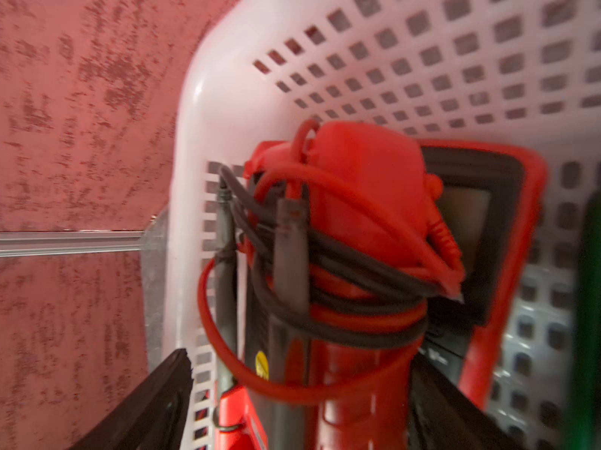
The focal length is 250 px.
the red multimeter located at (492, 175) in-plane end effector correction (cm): right: 7.6 / up: 5.9
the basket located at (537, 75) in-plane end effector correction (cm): right: 8.4 / up: 9.1
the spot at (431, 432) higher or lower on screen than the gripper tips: lower
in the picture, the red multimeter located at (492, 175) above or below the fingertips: above
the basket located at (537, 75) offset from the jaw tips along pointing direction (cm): 3.7
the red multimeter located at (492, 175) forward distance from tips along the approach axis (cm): 3.1
